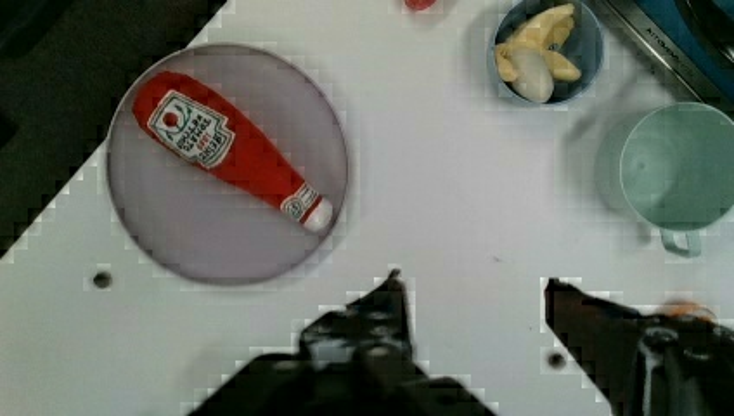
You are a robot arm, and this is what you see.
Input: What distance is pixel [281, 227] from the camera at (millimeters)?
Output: 559
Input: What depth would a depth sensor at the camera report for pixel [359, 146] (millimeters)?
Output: 569
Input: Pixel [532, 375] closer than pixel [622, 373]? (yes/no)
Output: no
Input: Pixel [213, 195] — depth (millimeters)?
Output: 558
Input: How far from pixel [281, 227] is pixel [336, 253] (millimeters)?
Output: 65
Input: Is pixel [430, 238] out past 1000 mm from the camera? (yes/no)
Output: no
